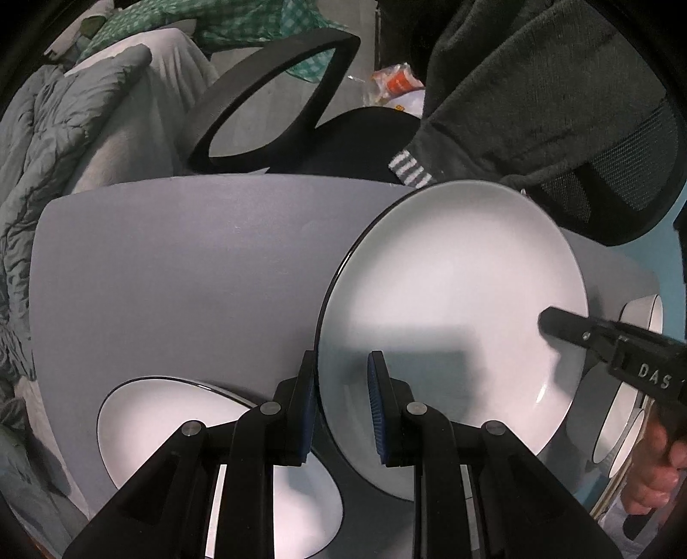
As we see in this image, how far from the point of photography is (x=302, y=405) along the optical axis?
0.08 metres

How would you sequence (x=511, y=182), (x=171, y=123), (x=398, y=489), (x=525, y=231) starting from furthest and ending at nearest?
(x=171, y=123)
(x=511, y=182)
(x=525, y=231)
(x=398, y=489)

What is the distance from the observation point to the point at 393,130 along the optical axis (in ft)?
1.19

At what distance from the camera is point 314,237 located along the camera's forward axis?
144 mm

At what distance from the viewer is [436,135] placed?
344 mm

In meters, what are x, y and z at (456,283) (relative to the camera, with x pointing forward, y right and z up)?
(0.132, 0.060, 0.003)

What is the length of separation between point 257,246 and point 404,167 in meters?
0.31

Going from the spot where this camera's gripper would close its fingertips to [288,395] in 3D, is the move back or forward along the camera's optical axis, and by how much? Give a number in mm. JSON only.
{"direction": "back", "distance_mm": 44}

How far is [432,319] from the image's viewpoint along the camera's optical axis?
13.2cm

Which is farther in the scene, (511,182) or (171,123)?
(171,123)

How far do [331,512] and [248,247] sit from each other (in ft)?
0.54

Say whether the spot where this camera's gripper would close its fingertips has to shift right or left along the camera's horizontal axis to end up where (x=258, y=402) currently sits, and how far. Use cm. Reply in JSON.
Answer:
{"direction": "left", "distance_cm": 5.0}

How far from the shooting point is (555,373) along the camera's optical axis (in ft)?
0.41

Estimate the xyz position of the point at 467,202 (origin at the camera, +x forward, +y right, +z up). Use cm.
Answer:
(11.4, 6.1, 4.3)

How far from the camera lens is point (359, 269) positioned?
0.364ft

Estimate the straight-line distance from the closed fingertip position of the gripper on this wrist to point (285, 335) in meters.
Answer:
0.04

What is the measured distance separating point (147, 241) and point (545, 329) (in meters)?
0.26

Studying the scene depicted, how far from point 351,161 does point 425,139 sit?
0.13 m

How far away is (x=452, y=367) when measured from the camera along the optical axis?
5.36 inches

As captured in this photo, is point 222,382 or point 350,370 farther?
point 222,382

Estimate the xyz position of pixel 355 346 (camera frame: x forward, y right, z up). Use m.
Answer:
(0.118, 0.006, -0.026)

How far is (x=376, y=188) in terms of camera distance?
0.15 m

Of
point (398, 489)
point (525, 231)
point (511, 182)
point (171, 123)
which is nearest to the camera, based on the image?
point (398, 489)

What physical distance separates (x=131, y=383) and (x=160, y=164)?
2.369 feet

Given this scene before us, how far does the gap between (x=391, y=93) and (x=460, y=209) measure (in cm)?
80.9

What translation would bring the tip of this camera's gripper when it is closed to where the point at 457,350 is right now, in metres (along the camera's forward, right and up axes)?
(0.006, 0.065, 0.001)

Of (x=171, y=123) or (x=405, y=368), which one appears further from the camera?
(x=171, y=123)
